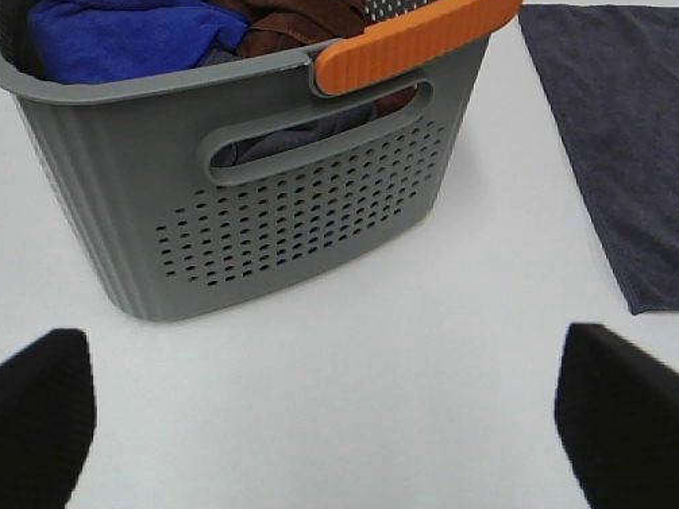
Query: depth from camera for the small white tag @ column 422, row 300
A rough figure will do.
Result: This image doesn't seem to have a small white tag in it.
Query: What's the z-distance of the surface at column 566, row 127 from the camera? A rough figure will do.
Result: approximately 527 mm
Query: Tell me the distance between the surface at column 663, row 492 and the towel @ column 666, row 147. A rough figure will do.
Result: approximately 488 mm
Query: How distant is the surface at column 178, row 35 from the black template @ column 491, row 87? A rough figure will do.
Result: I don't see the black template anywhere in the frame.
